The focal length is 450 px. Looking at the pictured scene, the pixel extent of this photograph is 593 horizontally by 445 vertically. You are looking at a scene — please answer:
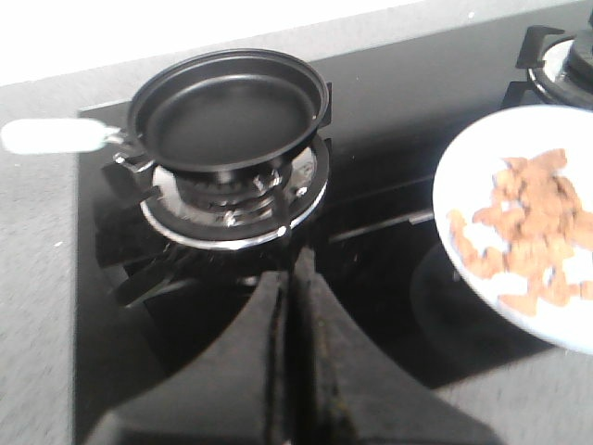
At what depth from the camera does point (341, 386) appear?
6.8 cm

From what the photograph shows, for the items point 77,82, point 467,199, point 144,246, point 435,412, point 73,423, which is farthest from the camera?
point 77,82

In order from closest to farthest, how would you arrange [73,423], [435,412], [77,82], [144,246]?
[435,412], [73,423], [144,246], [77,82]

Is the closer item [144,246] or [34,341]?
[34,341]

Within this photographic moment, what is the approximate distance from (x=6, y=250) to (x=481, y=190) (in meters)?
0.400

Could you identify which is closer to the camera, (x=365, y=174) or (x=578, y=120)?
(x=578, y=120)

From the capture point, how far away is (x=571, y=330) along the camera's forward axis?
0.268m

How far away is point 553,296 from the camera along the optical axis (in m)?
0.291

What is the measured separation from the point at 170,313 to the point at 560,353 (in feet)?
0.903

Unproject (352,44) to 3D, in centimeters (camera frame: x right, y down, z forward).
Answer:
(7.5, -21.2, 61.5)

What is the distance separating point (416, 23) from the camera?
0.646m

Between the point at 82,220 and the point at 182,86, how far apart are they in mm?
152

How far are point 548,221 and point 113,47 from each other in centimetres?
54.3

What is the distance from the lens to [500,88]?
510mm

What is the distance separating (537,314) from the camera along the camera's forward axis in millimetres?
281

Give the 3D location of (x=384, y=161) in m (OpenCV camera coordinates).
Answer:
(0.085, -0.039, 0.444)

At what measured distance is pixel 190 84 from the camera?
42.8cm

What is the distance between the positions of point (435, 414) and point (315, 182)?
35.7 centimetres

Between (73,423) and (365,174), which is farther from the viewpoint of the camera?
(365,174)

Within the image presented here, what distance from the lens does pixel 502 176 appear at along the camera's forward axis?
34.4 centimetres

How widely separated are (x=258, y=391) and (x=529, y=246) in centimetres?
29.6

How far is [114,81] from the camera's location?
1.910 ft

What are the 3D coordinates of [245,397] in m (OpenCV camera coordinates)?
(-0.007, 0.027, 0.062)
